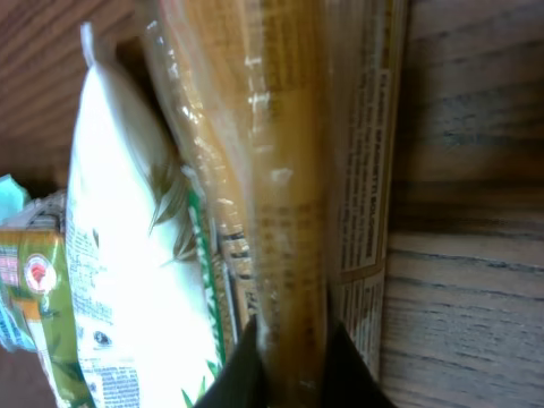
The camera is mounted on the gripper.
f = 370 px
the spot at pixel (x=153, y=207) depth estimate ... 4.1 inches
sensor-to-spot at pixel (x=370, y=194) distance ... 3.8 inches
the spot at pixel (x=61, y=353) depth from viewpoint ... 6.0 inches
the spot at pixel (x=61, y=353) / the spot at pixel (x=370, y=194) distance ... 5.4 inches
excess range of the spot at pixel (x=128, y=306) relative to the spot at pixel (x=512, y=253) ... 1.2 inches
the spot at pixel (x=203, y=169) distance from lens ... 4.1 inches
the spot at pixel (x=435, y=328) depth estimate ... 4.5 inches
